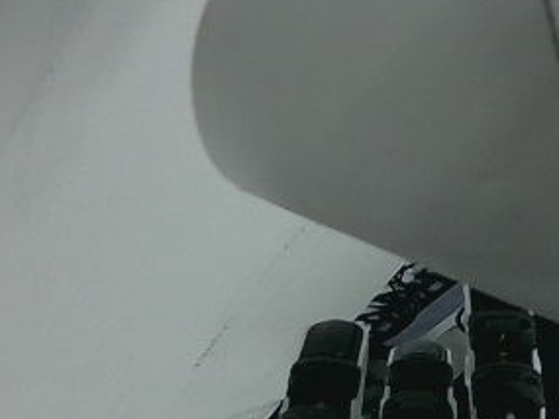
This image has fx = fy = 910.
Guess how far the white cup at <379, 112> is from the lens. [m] 0.155 m
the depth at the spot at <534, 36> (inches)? 5.1 in
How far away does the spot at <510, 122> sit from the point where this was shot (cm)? 13.4 cm
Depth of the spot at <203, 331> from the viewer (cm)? 71.4 cm
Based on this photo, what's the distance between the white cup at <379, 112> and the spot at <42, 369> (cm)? 55.5 cm
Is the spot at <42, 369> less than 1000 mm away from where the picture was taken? yes
